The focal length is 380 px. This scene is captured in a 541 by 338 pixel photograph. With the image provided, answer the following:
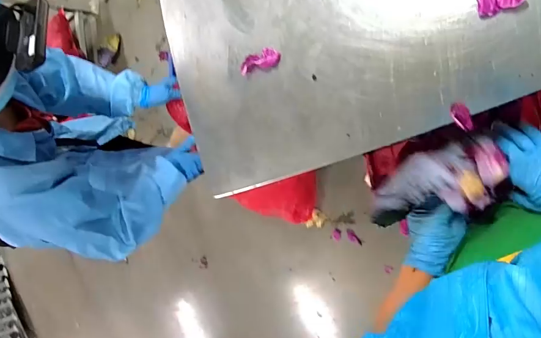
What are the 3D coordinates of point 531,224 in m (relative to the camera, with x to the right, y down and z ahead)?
(0.337, 0.088, 0.409)

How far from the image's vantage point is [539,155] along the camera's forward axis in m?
0.400

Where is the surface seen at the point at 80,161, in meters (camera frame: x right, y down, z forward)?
(-0.518, 0.001, 0.930)

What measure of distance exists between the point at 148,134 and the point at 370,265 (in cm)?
120.5

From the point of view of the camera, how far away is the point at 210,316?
1906mm

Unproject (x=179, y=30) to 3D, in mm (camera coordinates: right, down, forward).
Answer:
(-160, -223, 589)

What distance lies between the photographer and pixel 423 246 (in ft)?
1.557

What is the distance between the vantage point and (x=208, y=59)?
1.858 feet

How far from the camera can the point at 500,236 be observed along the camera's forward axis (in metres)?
0.436

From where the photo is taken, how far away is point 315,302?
1543mm

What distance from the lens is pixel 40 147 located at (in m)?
0.657

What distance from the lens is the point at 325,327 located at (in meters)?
1.546

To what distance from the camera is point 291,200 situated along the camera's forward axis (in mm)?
1274
